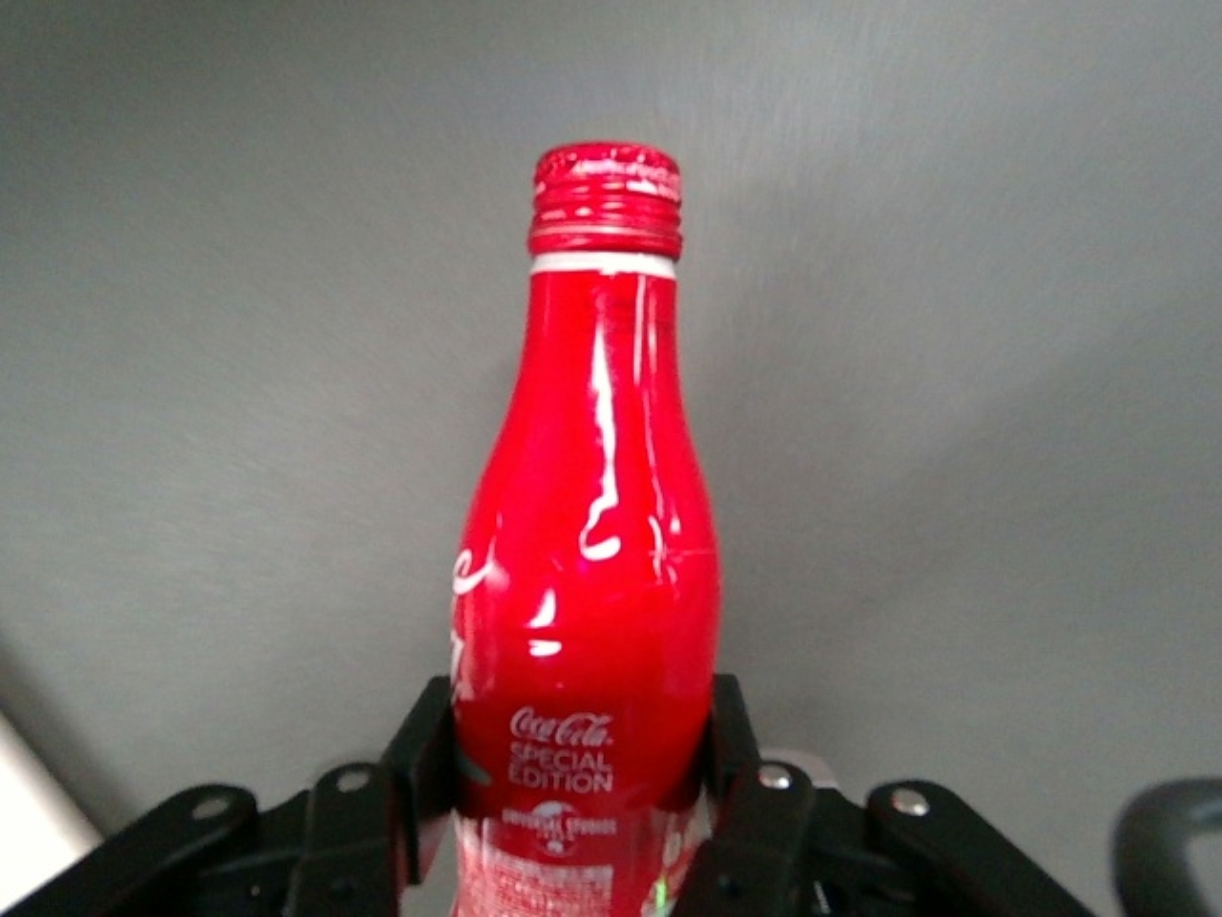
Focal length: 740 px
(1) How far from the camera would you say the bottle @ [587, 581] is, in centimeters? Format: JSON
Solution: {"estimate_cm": 11.6}
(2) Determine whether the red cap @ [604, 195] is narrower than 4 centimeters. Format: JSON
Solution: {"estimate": true}
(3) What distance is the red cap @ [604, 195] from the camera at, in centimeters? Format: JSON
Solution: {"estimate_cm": 11.8}
